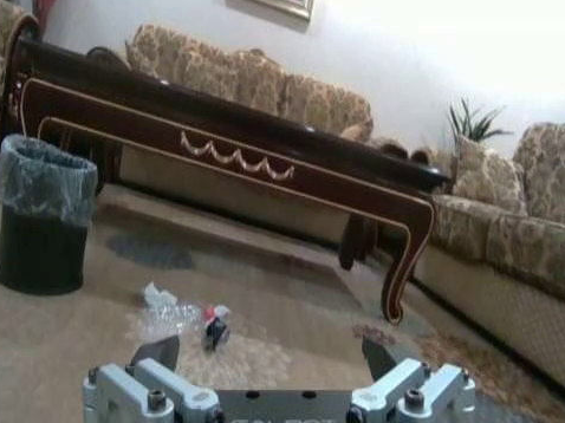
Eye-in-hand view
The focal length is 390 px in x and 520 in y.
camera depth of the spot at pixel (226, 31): 3.33 m
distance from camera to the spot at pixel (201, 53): 3.02 m
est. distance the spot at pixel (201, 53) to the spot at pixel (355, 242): 1.69 m
